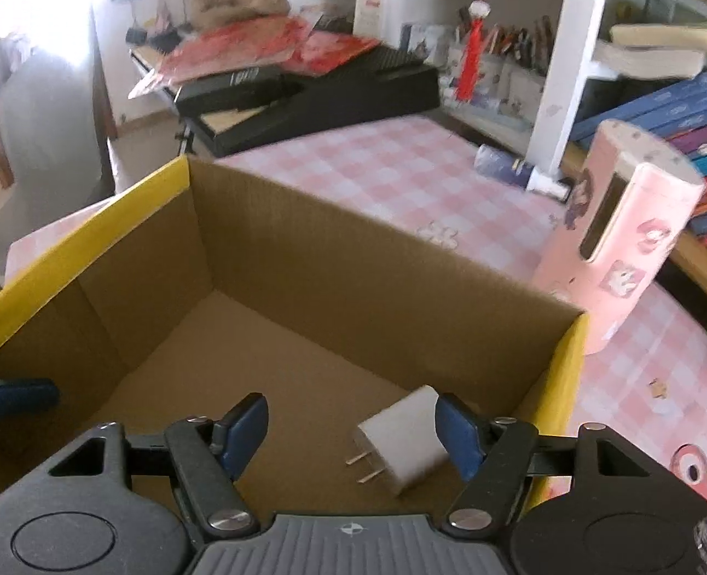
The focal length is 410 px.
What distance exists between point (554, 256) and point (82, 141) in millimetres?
1104

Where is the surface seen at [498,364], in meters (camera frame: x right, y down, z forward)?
(0.072, 0.038, 0.192)

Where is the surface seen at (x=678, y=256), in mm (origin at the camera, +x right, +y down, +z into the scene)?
(352, -38, 339)

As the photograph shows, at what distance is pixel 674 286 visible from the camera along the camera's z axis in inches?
13.78

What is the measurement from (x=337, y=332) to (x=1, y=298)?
0.194m

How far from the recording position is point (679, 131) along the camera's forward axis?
32.9 centimetres

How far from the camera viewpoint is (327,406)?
244mm

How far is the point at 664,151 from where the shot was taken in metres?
0.196

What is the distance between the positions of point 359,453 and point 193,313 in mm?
158

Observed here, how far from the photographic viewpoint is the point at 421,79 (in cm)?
55.8

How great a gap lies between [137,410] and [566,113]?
49.0 cm

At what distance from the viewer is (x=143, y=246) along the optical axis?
219mm

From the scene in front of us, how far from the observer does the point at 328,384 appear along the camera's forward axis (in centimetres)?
25.4

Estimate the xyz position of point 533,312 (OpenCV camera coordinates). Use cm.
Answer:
(7.7, 1.0, 16.3)

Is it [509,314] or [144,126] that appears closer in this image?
[509,314]

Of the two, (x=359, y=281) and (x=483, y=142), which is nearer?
(x=359, y=281)

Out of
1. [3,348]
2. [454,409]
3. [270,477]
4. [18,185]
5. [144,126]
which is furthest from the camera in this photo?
[144,126]

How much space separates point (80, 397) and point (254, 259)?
0.474ft

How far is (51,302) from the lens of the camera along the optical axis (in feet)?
0.552

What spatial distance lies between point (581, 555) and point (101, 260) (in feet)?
0.765

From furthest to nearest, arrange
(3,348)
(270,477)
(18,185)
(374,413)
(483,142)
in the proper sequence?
1. (18,185)
2. (483,142)
3. (374,413)
4. (270,477)
5. (3,348)

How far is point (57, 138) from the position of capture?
844 mm

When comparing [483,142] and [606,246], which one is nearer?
[606,246]
